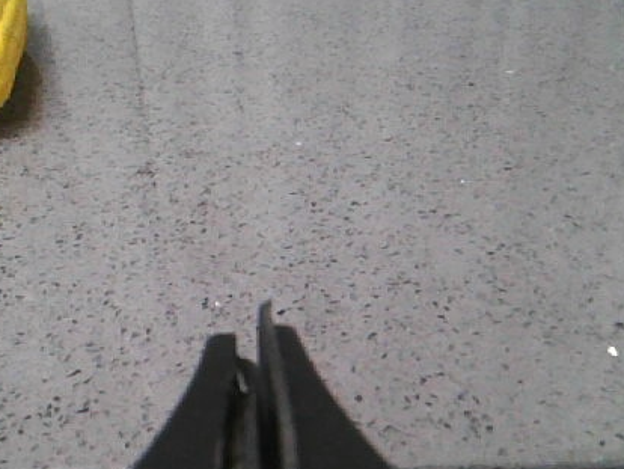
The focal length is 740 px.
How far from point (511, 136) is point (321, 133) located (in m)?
0.079

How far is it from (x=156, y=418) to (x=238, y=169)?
12.8 centimetres

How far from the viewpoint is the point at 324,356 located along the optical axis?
0.211 metres

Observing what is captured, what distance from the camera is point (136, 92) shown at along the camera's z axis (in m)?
0.359

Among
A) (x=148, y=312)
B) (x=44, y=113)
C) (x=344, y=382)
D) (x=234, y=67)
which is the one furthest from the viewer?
(x=234, y=67)

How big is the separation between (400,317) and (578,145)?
0.135 meters

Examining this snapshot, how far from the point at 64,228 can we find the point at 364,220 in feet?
0.353

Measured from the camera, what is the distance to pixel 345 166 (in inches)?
11.76

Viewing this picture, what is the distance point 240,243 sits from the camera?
0.834 ft

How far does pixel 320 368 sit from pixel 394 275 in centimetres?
4.8

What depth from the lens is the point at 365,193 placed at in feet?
0.924

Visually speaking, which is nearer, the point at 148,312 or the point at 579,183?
the point at 148,312

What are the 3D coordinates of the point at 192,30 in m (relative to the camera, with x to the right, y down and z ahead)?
(-0.071, -0.122, 0.433)

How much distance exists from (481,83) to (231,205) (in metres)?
0.158

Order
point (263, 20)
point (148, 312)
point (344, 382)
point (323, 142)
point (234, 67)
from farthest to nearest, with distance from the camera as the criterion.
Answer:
point (263, 20) > point (234, 67) > point (323, 142) > point (148, 312) > point (344, 382)

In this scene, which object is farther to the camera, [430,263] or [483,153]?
[483,153]

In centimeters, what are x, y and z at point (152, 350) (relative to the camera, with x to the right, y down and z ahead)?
(-4.5, 3.3, 21.1)

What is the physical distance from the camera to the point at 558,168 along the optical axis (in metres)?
0.299

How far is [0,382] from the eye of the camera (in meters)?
0.200

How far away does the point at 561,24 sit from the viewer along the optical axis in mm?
435

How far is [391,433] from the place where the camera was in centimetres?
19.1

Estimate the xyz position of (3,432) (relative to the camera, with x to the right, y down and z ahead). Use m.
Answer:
(-0.078, 0.050, 0.187)

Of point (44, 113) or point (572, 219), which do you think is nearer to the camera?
point (572, 219)
